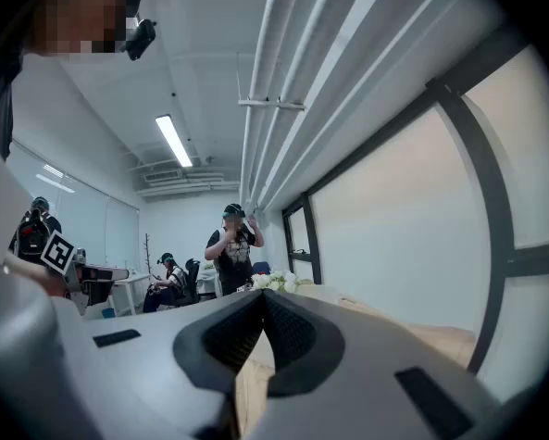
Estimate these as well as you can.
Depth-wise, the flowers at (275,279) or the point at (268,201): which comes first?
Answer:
flowers at (275,279)
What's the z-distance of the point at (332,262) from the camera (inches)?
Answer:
56.9
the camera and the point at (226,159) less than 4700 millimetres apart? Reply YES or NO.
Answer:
YES.
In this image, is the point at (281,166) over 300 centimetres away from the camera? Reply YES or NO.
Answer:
NO.
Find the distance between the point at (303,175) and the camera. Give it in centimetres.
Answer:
130.5
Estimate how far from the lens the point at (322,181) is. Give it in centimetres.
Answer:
142.9
